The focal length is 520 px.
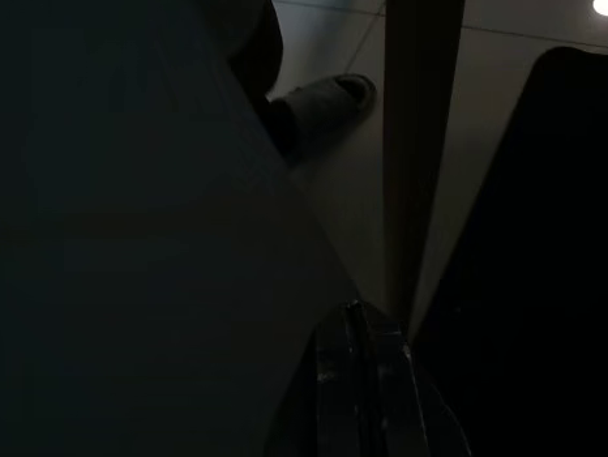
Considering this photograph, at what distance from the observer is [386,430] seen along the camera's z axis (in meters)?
0.070

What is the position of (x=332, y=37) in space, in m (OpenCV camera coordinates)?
(0.050, -0.337, 0.939)

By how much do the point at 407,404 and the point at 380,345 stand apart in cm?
1.2

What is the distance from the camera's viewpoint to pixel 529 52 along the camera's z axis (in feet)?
2.650

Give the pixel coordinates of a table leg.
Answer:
[418,127]

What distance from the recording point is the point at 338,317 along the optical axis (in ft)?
0.305

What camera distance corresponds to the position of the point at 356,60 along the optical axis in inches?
35.26

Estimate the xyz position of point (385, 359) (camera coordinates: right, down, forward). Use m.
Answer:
(0.013, 0.020, 0.079)

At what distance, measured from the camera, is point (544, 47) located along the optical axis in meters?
0.806

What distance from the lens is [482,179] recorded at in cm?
73.7

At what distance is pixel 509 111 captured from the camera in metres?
0.774

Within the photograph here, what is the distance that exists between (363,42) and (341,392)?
0.904m

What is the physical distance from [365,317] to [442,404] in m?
0.021

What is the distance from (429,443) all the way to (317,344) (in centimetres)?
2.3

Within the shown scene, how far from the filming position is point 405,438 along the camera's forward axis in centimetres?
6.9
